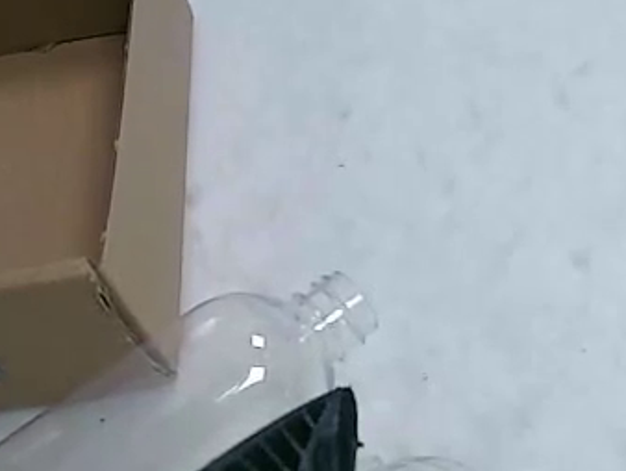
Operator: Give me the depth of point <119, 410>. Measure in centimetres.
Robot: 22.3 cm
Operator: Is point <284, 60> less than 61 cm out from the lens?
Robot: Yes
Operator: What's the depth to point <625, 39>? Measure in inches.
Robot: 10.5 in
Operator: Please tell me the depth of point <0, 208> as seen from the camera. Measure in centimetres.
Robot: 27.5 cm
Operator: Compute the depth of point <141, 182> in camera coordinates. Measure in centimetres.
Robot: 22.2 cm
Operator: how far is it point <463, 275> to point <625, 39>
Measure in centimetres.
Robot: 10.2 cm
